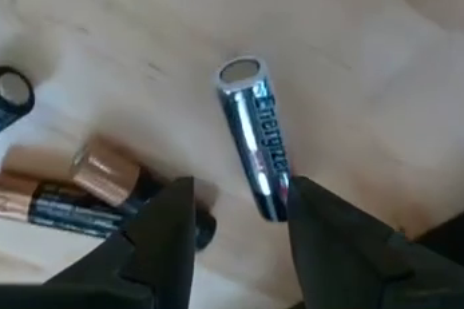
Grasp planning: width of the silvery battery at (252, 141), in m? 0.012
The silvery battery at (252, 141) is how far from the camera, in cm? 10.7
